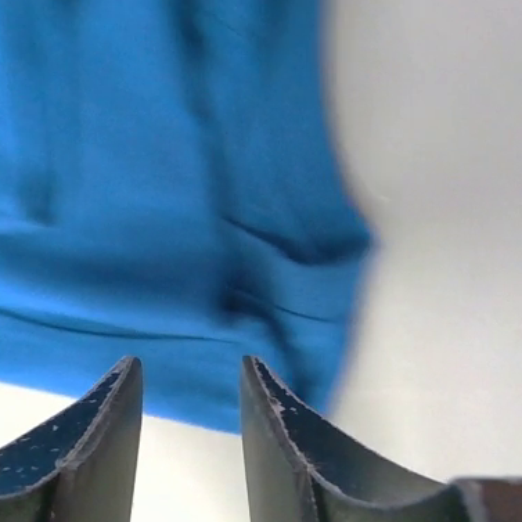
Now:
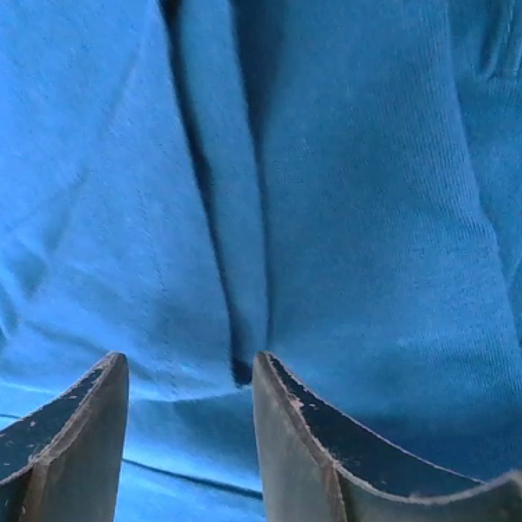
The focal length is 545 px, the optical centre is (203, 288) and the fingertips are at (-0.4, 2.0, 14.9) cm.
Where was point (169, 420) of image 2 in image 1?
out of view
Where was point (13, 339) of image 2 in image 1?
out of view
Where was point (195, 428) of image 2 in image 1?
[0, 259]
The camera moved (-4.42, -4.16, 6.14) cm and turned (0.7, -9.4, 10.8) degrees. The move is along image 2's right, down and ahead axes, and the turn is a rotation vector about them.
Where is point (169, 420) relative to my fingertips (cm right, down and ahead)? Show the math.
Match in image 1: out of view, so can't triangulate
Estimated depth: about 18.4 cm
Right of the camera = (x - centre x) * depth / focal length = (169 - 203) * 18.4 / 545 = -1.1 cm
Down from the camera = (y - centre y) * depth / focal length = (420 - 288) * 18.4 / 545 = 4.5 cm
Offset = (right, down, depth) - fingertips = (-1.1, 4.5, 18.4) - (-0.4, 2.0, 14.9) = (-0.7, 2.5, 3.5) cm
Would the fingertips close on that exact spot? no
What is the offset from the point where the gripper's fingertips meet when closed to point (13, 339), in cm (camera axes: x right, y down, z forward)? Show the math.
Match in image 1: out of view, so can't triangulate
Estimated depth: about 19.7 cm
Right of the camera = (x - centre x) * depth / focal length = (13 - 203) * 19.7 / 545 = -6.9 cm
Down from the camera = (y - centre y) * depth / focal length = (339 - 288) * 19.7 / 545 = 1.8 cm
Offset = (right, down, depth) - fingertips = (-6.9, 1.8, 19.7) - (-0.4, 2.0, 14.9) = (-6.5, -0.2, 4.8) cm
Would the fingertips close on that exact spot? no
